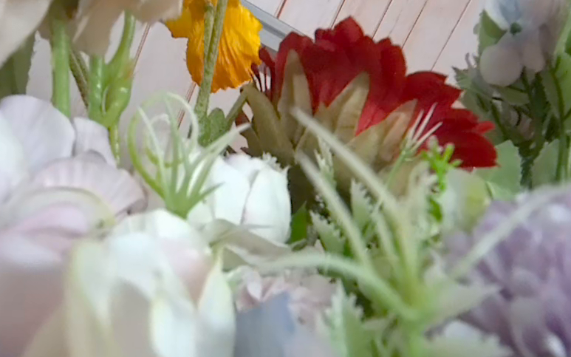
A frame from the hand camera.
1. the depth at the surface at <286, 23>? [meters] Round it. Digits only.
0.60
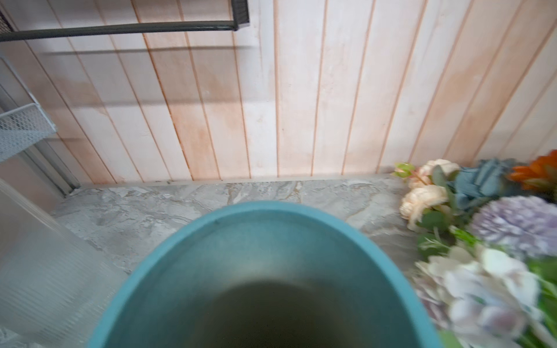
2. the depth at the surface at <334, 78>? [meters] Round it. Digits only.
0.34
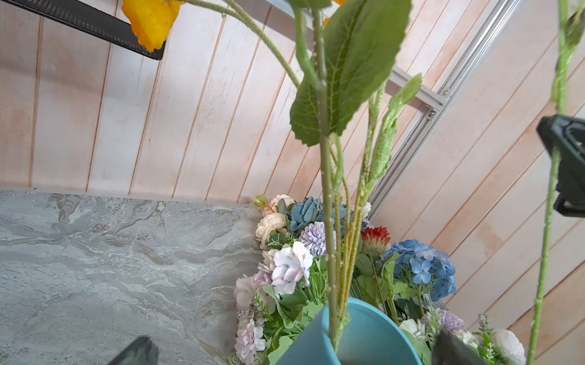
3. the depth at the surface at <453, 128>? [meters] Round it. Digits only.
0.79
